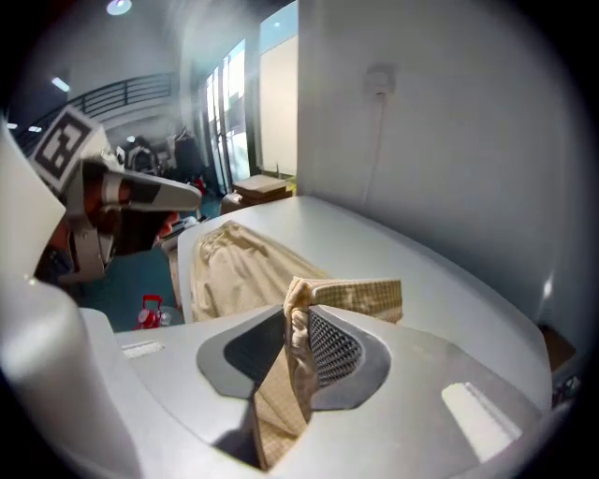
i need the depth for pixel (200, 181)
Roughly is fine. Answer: It's about 99 inches away.
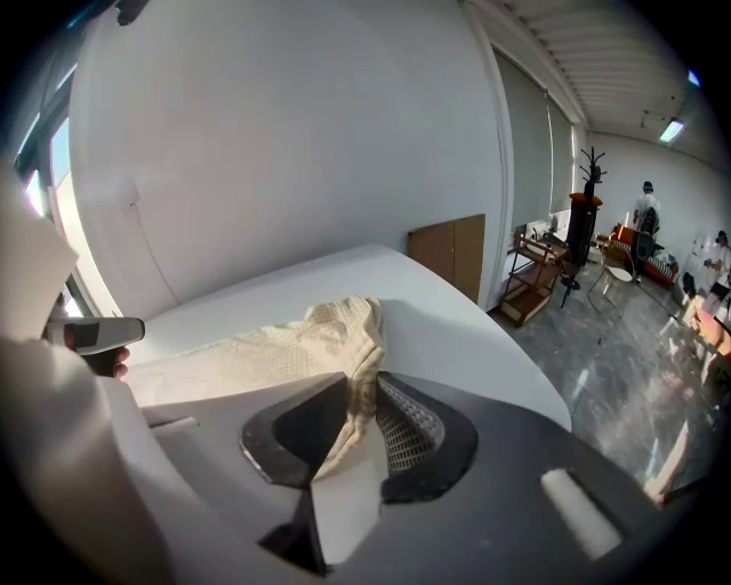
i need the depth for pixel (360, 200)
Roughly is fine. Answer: It's about 25 inches away.
